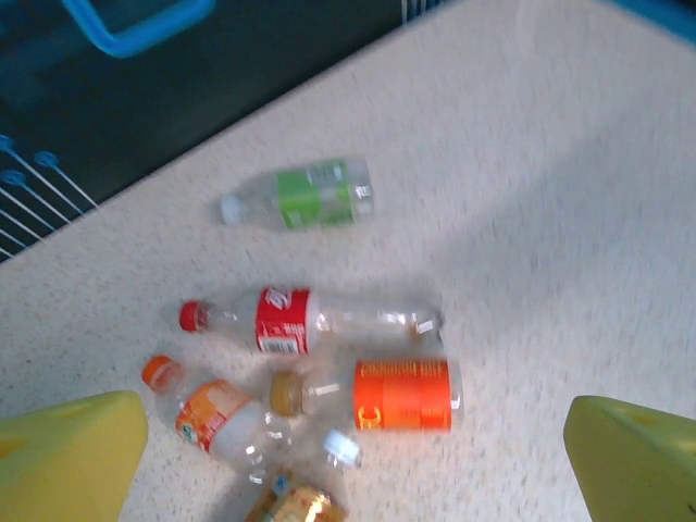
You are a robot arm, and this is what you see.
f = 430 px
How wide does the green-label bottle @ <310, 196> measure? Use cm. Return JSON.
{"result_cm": 6.5}

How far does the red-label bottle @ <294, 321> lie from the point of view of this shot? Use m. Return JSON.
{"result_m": 0.362}

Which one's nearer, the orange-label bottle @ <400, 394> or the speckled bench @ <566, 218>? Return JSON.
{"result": "orange-label bottle"}

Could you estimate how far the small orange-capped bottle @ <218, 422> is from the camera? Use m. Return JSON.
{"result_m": 0.334}

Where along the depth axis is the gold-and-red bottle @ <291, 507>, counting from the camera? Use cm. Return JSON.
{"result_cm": 29.6}

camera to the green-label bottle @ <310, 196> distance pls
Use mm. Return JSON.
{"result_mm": 425}

